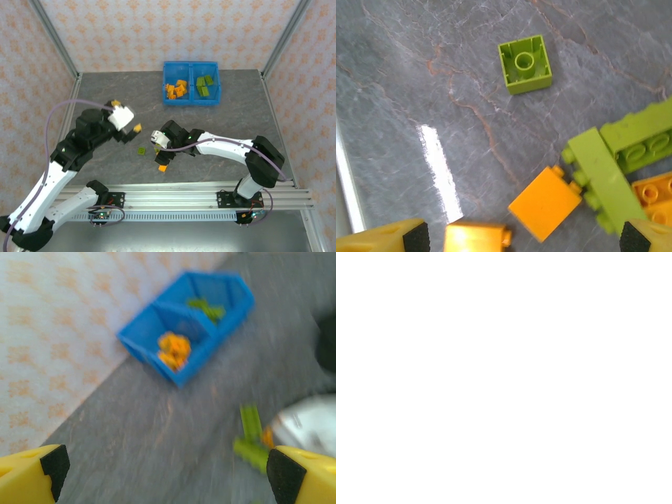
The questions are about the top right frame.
Tell me whether the orange square at <665, 200> sits left of the fingers. Write 1 for yes and 0 for no.
0
To line the hand up with the green square at <525, 63>, how far left or right, and how far up or down?
right: 0.1 cm, up: 4.6 cm
Along the approach direction, how far must the gripper still advance to reach the orange square at <665, 200>?
about 4.7 cm
I need the approach-axis distance from the fingertips to the green square at <525, 63>.
about 11.0 cm
